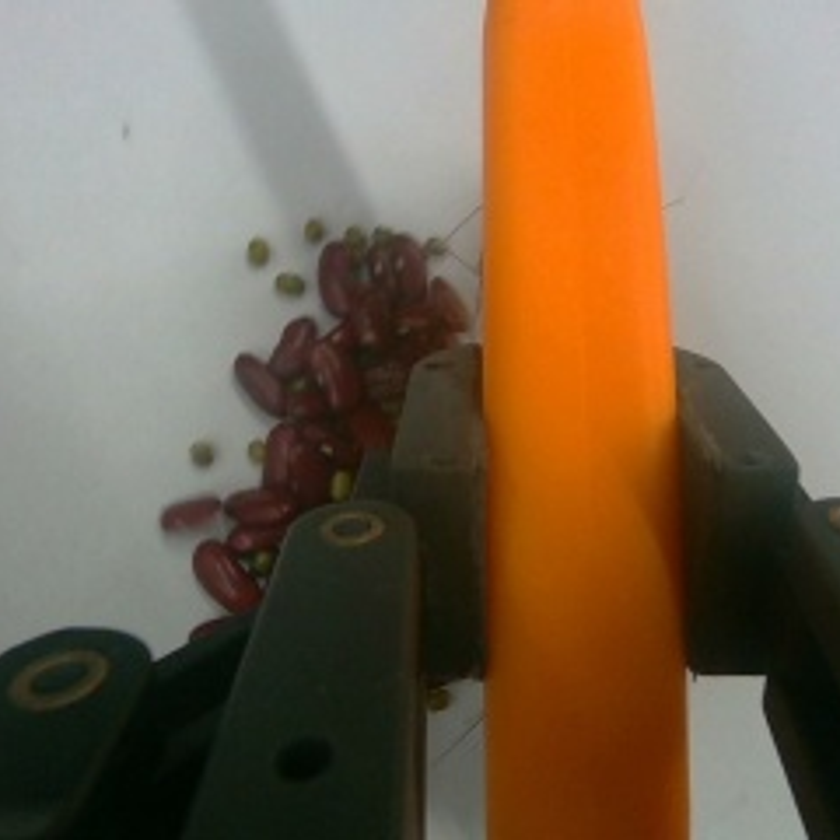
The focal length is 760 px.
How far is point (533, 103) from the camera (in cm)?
8.3
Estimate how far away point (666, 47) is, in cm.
21.4
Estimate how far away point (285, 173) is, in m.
0.169
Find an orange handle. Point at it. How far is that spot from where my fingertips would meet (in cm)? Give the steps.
Where the fingertips would meet: pixel (566, 464), depth ≈ 11.2 cm
Orange handle: pixel (586, 684), depth ≈ 7.6 cm
Ahead = object depth - fingertip depth = 7.6 - 11.2 = -3.6 cm
Right of the fingertips ≈ -0.1 cm
Down from the fingertips ≈ 2.0 cm
Total distance = √(ahead² + right² + down²) = √((-3.6)² + (-0.1)² + 2.0²) = 4.1 cm
